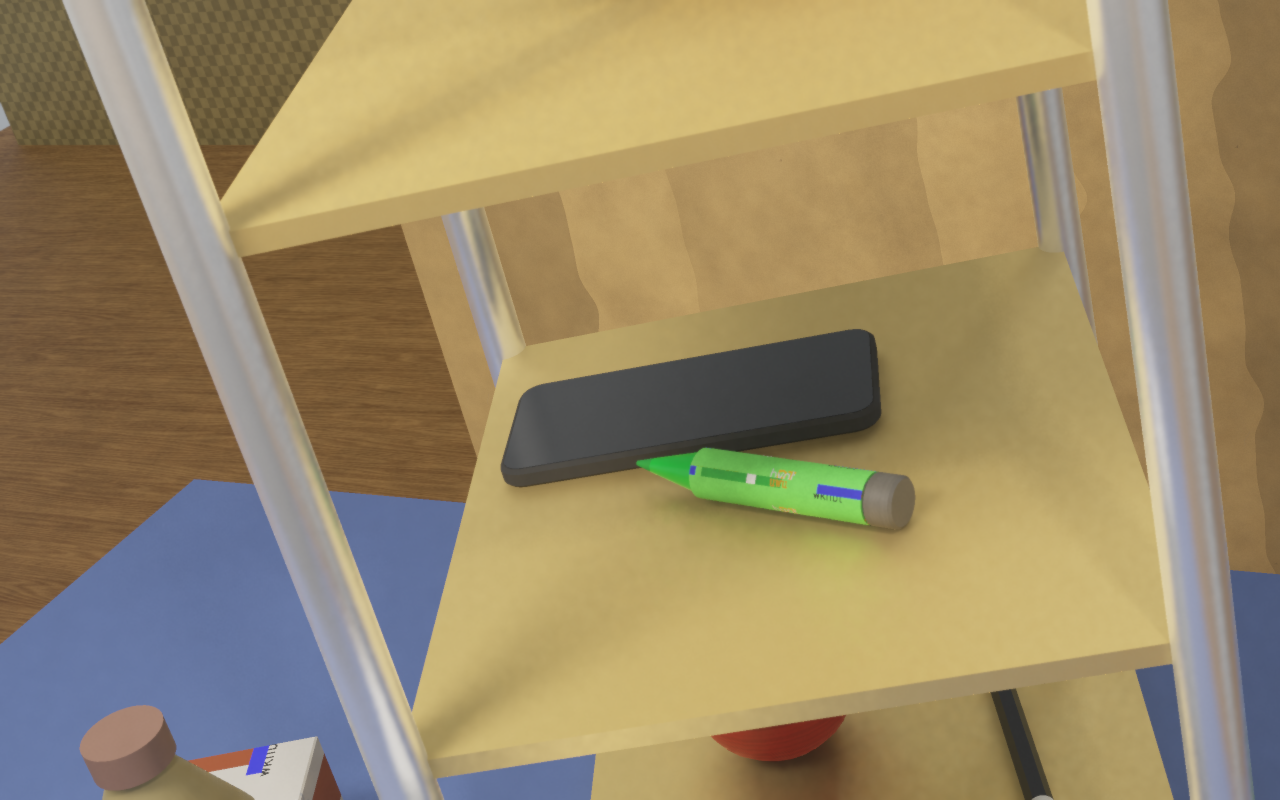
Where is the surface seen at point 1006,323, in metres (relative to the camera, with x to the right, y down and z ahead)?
(0.144, -0.030, 0.720)

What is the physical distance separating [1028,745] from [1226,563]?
269 millimetres

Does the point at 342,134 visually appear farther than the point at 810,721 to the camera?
No

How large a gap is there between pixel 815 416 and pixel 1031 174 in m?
0.16

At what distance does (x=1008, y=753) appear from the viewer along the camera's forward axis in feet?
2.54

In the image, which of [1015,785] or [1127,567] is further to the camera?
[1015,785]

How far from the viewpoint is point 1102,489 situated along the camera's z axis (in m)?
0.60

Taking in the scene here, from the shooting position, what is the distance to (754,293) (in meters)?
1.27

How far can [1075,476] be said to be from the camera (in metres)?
0.61

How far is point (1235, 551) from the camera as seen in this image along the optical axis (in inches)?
46.93

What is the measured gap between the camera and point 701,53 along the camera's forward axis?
1.698 ft

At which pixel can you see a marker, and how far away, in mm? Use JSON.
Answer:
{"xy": [791, 486], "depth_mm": 624}

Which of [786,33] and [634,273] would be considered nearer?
[786,33]

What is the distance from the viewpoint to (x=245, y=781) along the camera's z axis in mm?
783

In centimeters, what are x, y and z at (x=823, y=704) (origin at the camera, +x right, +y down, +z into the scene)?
(5.5, 9.0, 54.6)

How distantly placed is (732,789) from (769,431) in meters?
0.20

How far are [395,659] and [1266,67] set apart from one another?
575 mm

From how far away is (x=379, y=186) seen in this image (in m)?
0.48
